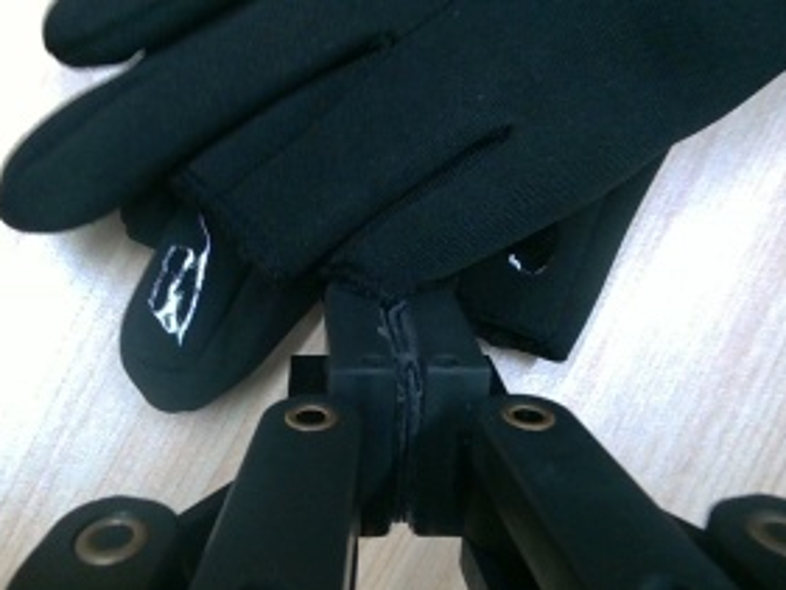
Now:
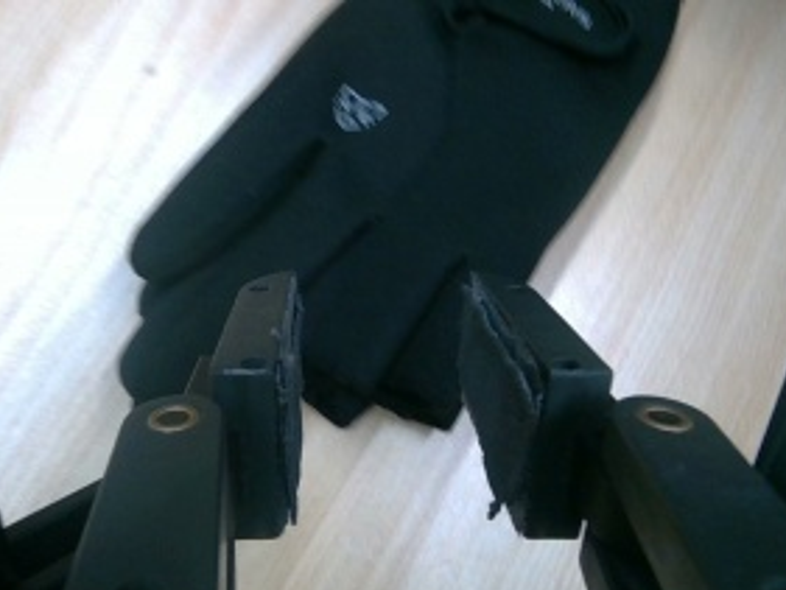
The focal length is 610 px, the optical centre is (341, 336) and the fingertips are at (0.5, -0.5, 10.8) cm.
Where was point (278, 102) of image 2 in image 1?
out of view
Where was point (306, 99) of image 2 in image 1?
out of view
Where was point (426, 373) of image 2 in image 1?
[520, 309]
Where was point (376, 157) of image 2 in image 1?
out of view
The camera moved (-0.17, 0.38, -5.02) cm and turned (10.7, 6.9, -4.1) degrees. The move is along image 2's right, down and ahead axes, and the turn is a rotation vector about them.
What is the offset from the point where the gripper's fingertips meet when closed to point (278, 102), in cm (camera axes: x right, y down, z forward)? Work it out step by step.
Same point in image 1: out of view, so can't triangulate
Depth by eye ≈ 19.0 cm
Right of the camera = (x − centre x) × depth ÷ focal length = (278 − 341) × 19.0 ÷ 610 = -2.0 cm
Down from the camera = (y − centre y) × depth ÷ focal length = (102 − 336) × 19.0 ÷ 610 = -7.3 cm
Offset = (right, down, depth) − fingertips = (-2.0, -7.3, 19.0) − (0.5, -0.5, 10.8) = (-2.5, -6.8, 8.2) cm
Would closing now pinch that exact spot? no
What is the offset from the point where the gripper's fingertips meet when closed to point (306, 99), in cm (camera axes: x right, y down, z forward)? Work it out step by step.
Same point in image 1: out of view, so can't triangulate
Depth by eye ≈ 18.9 cm
Right of the camera = (x − centre x) × depth ÷ focal length = (306 − 341) × 18.9 ÷ 610 = -1.1 cm
Down from the camera = (y − centre y) × depth ÷ focal length = (99 − 336) × 18.9 ÷ 610 = -7.3 cm
Offset = (right, down, depth) − fingertips = (-1.1, -7.3, 18.9) − (0.5, -0.5, 10.8) = (-1.6, -6.8, 8.1) cm
Would closing now pinch that exact spot? no
